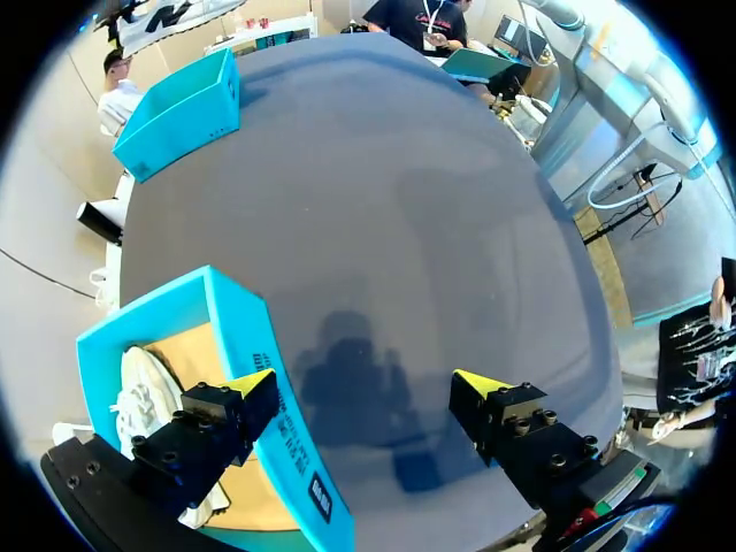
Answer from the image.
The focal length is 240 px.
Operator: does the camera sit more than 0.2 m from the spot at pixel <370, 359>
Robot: yes
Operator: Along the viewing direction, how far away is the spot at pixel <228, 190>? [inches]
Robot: 14.5 in
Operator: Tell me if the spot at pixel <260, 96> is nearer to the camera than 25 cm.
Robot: no
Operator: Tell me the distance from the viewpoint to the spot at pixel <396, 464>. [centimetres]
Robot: 26.2 cm
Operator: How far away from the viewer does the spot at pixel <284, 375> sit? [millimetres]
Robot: 279 mm
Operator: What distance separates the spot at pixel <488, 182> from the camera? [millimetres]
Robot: 399 mm
